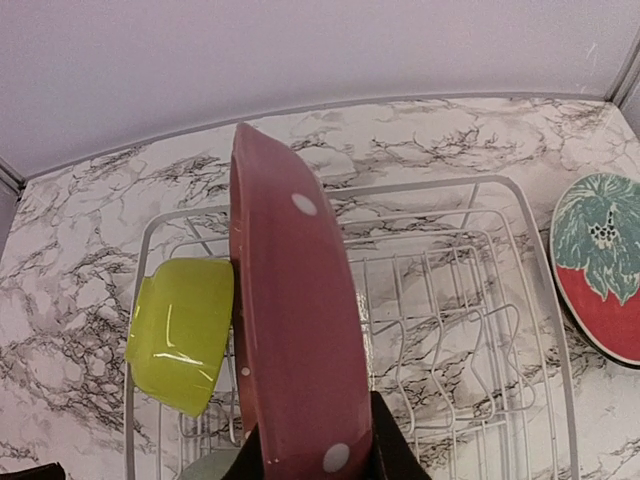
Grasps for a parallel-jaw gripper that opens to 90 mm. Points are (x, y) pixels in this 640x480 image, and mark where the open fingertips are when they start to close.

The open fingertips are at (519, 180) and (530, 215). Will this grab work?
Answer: No

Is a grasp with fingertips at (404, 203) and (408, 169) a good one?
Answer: No

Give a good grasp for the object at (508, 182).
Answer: [[471, 174], [479, 209]]

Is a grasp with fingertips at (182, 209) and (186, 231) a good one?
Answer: Yes

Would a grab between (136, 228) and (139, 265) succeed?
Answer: No

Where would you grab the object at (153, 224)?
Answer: [[183, 205], [183, 234]]

